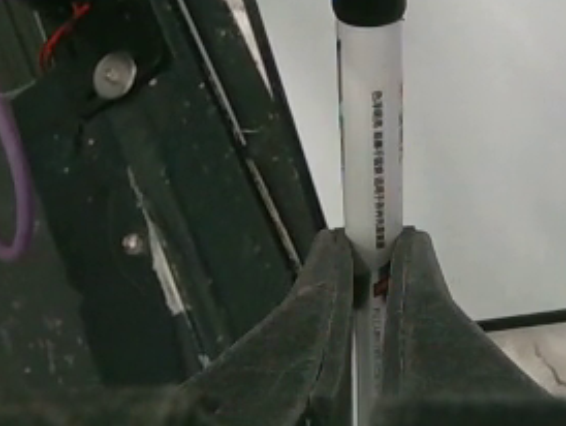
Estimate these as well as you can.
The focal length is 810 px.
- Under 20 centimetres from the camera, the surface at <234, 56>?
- No.
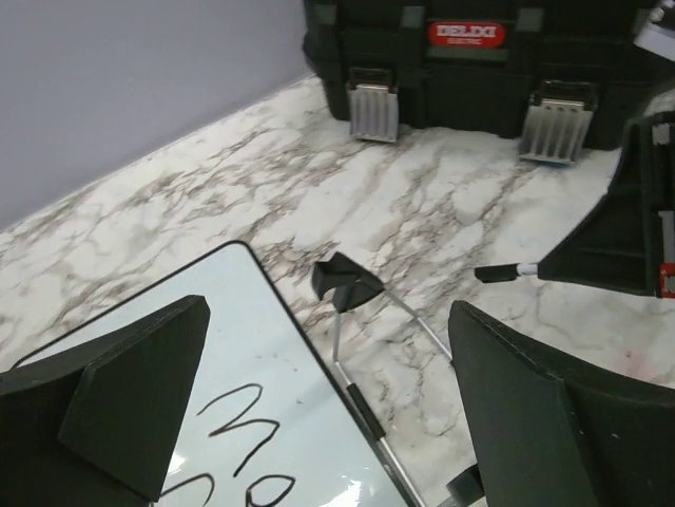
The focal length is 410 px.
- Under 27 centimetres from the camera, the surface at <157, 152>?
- No.
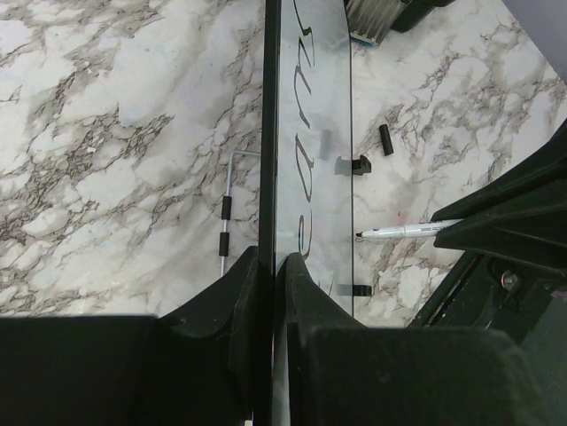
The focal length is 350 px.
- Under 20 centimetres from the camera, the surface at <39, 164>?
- No.
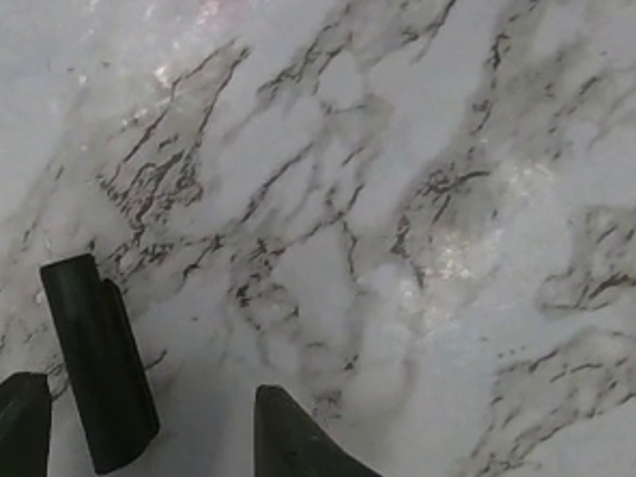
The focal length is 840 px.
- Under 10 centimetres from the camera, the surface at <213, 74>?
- No.
